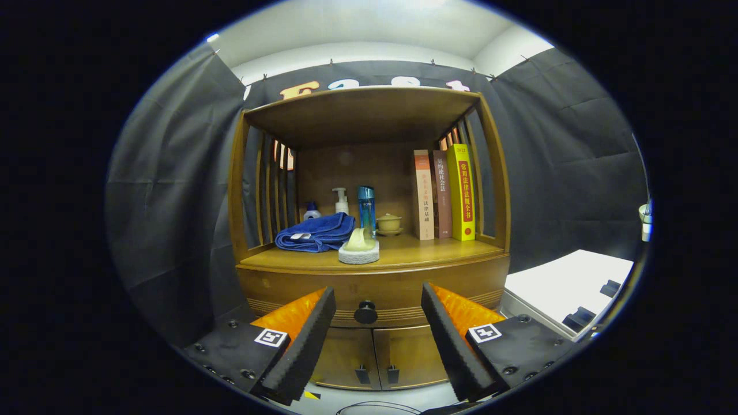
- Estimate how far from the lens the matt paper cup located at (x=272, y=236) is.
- I don't see a matt paper cup.
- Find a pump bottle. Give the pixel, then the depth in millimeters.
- (x=342, y=202), 645 millimetres
